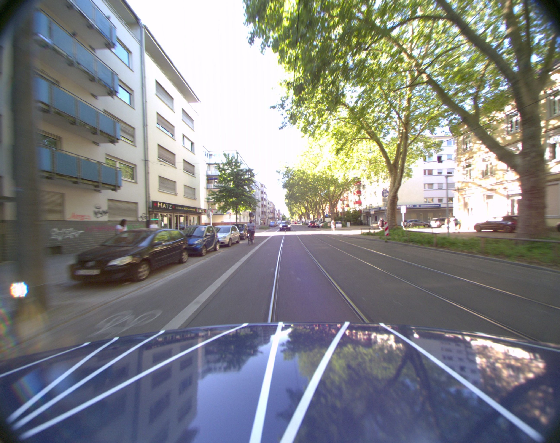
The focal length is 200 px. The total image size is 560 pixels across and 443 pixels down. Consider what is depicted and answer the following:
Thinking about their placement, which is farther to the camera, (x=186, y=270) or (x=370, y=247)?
(x=370, y=247)

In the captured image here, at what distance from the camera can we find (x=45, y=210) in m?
9.13

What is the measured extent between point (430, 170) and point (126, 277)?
49.7 meters

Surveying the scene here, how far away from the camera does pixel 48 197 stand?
924 cm

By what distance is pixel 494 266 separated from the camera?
7.13 metres

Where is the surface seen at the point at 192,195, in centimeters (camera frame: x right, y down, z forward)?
(-1036, -326, 2298)

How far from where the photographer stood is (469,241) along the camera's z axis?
10437 millimetres

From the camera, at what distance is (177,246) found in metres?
7.50

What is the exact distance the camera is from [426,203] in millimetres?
38401

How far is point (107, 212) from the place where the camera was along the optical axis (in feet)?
40.1

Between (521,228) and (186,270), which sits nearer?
(186,270)

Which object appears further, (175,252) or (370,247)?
(370,247)

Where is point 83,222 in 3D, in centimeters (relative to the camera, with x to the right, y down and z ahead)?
(-1077, -7, 1069)

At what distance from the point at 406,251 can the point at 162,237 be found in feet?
37.7

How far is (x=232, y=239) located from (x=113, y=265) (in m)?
9.01

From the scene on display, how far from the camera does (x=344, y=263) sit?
7.75 metres

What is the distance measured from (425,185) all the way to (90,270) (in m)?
47.9

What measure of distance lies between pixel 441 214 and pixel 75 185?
4997cm

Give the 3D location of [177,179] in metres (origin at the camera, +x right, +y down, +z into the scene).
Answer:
(-10.45, -4.42, 19.83)

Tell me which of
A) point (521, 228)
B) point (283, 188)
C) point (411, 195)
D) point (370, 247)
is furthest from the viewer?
point (283, 188)

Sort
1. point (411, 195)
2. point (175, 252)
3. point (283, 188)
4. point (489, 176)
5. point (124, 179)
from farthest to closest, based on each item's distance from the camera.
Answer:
1. point (283, 188)
2. point (411, 195)
3. point (489, 176)
4. point (124, 179)
5. point (175, 252)

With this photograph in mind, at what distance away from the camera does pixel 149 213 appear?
15.6m

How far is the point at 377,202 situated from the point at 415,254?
134 ft
